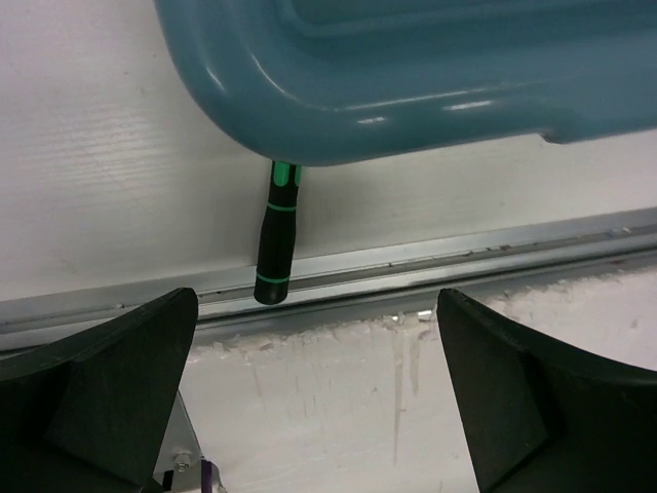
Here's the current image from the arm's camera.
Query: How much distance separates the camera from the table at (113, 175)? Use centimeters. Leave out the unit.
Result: 16.7
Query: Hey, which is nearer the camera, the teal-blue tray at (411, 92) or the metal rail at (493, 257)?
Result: teal-blue tray
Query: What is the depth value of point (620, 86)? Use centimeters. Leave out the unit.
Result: 9.2
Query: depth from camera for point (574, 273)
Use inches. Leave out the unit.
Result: 9.4
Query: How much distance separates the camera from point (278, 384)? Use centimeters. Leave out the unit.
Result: 23.6
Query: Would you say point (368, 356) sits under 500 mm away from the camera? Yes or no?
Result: Yes.
